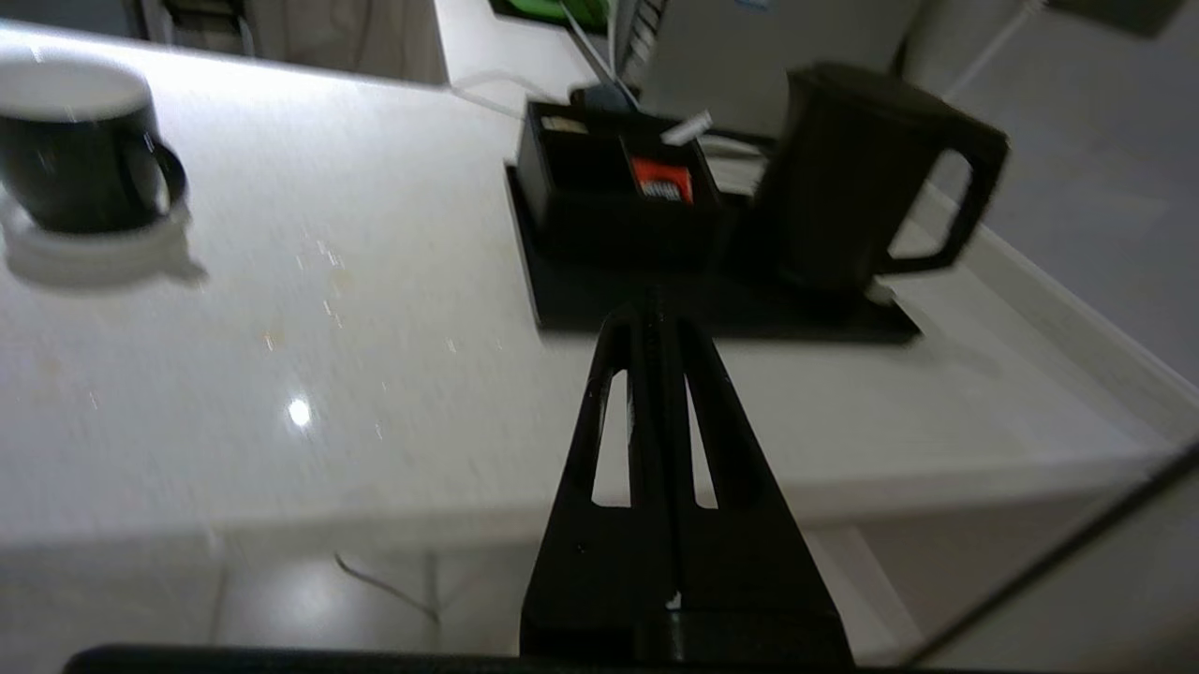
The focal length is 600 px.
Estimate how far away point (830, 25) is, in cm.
74.0
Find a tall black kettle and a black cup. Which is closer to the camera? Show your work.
Tall black kettle: at (858, 177), depth: about 46.4 cm
Black cup: at (79, 154), depth: about 34.9 cm
Compare the depths: 34.9 < 46.4
Answer: black cup
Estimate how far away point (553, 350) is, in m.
0.42
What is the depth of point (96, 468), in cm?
28.6
